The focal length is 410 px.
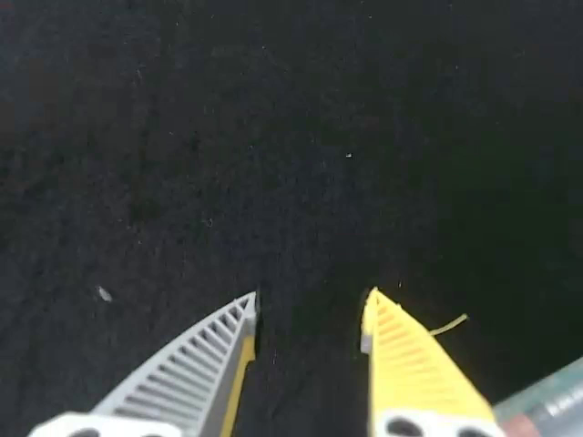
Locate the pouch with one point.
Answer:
[547,404]

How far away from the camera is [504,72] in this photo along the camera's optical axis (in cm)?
27.7

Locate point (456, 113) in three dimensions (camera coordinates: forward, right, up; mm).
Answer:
(267, 108, 71)

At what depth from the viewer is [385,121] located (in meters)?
0.27

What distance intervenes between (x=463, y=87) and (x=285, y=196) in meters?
0.14

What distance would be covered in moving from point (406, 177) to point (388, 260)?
0.180ft

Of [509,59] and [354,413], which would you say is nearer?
[354,413]

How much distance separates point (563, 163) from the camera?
0.25m

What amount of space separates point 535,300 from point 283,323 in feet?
0.44

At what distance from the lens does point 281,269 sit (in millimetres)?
236

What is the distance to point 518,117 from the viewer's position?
263mm

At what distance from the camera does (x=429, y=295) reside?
0.732 feet

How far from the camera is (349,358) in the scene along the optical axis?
0.21 m

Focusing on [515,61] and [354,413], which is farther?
[515,61]

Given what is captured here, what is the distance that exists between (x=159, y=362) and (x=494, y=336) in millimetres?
181

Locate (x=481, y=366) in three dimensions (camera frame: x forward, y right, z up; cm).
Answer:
(20.8, 9.6, -7.3)

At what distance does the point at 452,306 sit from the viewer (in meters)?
0.22
